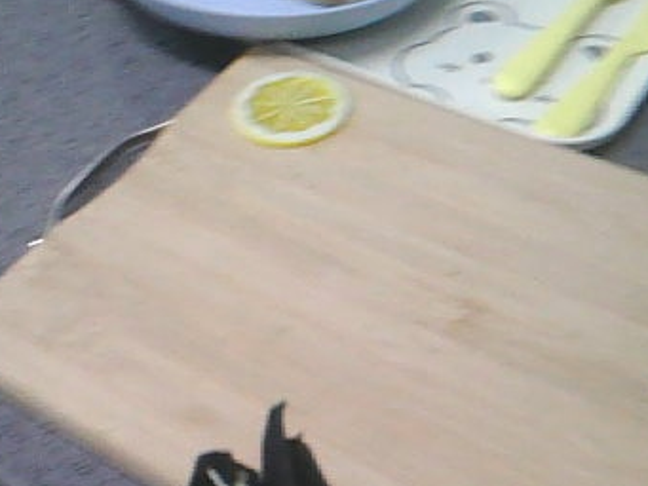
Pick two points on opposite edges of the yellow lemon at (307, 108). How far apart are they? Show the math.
Actual size ≈ 6.1 cm
Endpoints: (230, 108), (350, 108)
Size in pixels = 350 − 230 = 120 px
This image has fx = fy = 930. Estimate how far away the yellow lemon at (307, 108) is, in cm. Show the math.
Depth = focal length × actual size / size in pixels = 930 × 6.1 / 120 = 47.3 cm
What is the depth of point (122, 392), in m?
0.371
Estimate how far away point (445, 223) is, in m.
0.419
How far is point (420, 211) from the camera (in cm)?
42.5
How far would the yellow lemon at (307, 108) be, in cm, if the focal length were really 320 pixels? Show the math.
Depth = focal length × actual size / size in pixels = 320 × 6.1 / 120 = 16.3 cm
